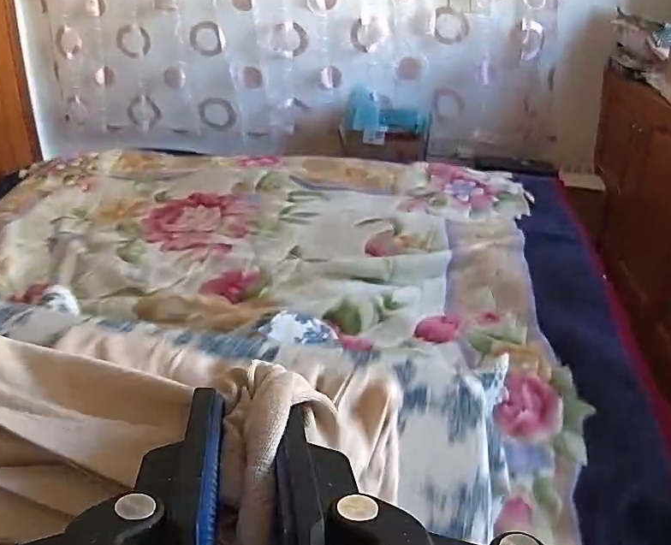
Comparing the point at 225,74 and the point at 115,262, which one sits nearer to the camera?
the point at 115,262

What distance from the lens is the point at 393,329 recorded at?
876mm

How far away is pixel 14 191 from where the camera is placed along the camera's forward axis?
4.159ft

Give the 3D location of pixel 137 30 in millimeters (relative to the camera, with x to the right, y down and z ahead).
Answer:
(-759, -978, 1859)

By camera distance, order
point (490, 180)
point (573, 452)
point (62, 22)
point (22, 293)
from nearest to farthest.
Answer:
1. point (573, 452)
2. point (22, 293)
3. point (490, 180)
4. point (62, 22)

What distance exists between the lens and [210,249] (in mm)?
1092

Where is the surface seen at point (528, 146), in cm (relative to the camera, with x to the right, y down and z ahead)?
(78.2, -49.0, 198.2)

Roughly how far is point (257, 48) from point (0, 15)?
110.9 centimetres

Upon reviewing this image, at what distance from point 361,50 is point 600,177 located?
3.464 feet

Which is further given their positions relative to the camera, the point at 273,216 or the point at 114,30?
the point at 114,30

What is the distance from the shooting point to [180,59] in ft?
6.297

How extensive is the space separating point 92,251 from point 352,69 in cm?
125.6

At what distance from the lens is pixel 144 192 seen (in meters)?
1.304

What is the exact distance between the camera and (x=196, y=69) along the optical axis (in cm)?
194.3

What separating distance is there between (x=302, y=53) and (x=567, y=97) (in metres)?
1.050

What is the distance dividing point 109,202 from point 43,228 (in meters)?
0.199

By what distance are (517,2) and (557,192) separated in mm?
812

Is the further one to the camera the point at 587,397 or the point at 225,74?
the point at 225,74

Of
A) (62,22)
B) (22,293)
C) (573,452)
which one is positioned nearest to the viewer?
(573,452)

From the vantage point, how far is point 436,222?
1.188 metres

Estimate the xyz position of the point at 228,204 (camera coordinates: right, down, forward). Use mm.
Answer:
(-257, -163, 1255)

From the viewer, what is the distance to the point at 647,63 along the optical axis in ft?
4.974

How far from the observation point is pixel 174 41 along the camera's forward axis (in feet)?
6.171
